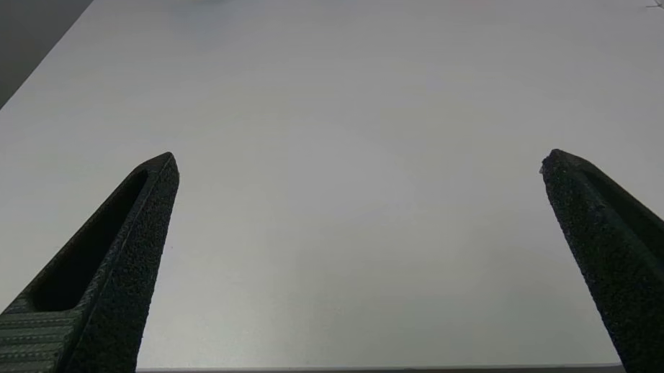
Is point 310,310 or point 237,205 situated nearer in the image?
point 310,310

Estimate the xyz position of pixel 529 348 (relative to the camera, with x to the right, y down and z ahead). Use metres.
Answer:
(0.092, 0.076, 0.217)

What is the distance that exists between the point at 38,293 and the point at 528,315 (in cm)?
21.5

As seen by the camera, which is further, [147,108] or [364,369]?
[147,108]

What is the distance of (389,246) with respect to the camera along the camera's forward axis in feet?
0.861

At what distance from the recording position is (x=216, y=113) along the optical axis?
14.13 inches

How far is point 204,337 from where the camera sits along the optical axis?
0.233 meters

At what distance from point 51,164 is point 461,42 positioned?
342 mm

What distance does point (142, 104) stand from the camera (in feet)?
1.225

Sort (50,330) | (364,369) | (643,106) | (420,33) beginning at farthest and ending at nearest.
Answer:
1. (420,33)
2. (643,106)
3. (364,369)
4. (50,330)

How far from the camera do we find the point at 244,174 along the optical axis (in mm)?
310

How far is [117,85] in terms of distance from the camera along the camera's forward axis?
1.299 ft

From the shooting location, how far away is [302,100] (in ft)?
1.187

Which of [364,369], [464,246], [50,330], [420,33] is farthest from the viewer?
[420,33]

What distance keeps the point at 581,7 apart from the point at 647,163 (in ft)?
0.690

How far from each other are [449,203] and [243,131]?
0.517 ft

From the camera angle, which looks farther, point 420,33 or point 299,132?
point 420,33

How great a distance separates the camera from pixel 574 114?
0.331m

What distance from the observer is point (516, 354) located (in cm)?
21.6

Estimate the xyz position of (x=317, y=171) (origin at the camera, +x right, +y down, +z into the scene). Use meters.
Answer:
(-0.009, -0.010, 0.308)

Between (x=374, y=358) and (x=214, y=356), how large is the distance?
77 millimetres

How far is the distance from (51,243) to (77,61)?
220 millimetres

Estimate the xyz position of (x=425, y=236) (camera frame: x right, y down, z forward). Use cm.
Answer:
(5.4, 2.9, 26.6)
